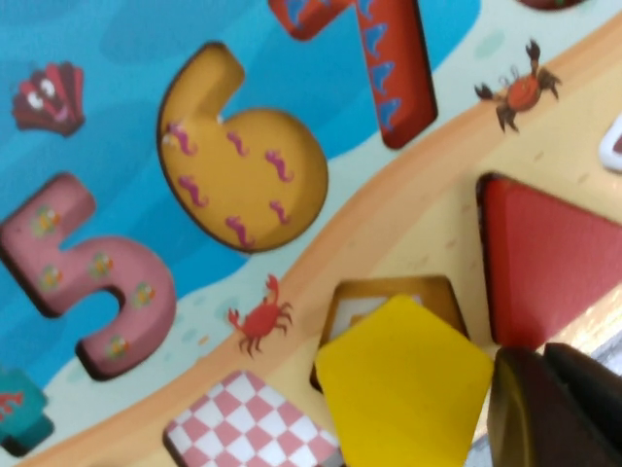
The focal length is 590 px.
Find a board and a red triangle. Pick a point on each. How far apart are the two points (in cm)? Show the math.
Board: at (118, 58), depth ≈ 10.9 cm
Red triangle: at (549, 264), depth ≈ 11.4 cm
Gap across the image ≈ 8.9 cm
Depth gap = 11.4 − 10.9 = 0.5 cm
Total distance = √(gap across the image² + depth gap²) = √(8.9² + 0.5²) = 8.9 cm
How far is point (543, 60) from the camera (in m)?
0.114
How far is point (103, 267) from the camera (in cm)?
11.6
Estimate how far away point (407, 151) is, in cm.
11.5
